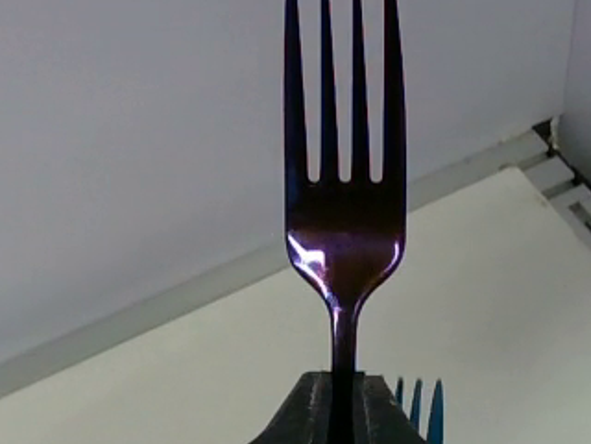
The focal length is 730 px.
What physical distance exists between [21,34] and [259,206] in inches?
6.71

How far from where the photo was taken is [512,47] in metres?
0.440

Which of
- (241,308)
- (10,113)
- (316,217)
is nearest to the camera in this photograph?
(316,217)

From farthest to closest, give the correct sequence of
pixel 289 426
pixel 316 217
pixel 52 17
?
1. pixel 52 17
2. pixel 316 217
3. pixel 289 426

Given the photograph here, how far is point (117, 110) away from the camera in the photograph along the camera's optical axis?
368mm

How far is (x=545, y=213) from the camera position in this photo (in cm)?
43.2

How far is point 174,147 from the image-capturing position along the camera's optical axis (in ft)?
1.298

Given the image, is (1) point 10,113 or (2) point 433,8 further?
(2) point 433,8

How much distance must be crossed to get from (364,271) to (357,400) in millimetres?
27

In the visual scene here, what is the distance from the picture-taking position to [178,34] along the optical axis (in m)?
0.353

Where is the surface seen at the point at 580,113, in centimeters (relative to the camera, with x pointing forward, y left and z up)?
(47.5, -18.8, 7.1)

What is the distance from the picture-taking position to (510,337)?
1.255 feet

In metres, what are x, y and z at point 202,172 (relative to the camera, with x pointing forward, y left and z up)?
(0.414, 0.051, 0.026)

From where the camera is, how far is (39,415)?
408mm

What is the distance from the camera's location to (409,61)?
1.369ft

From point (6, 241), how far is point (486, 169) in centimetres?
29.5

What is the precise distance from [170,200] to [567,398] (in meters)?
0.240

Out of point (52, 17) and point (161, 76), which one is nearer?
point (52, 17)

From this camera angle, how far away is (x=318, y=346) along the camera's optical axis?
1.319 feet

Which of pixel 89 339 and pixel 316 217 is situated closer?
pixel 316 217

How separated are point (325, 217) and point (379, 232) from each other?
0.035 ft

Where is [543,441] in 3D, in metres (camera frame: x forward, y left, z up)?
(0.342, -0.122, -0.107)

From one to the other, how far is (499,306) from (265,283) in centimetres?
13.8
